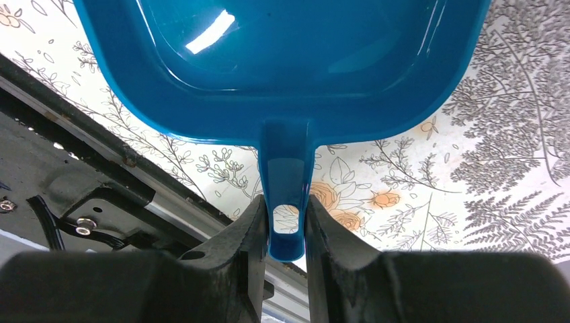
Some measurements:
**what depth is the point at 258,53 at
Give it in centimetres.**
approximately 11.1 cm

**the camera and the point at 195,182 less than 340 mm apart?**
yes

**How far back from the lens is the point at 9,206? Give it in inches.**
approximately 8.1 in

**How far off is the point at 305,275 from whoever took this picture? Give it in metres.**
approximately 0.303 m

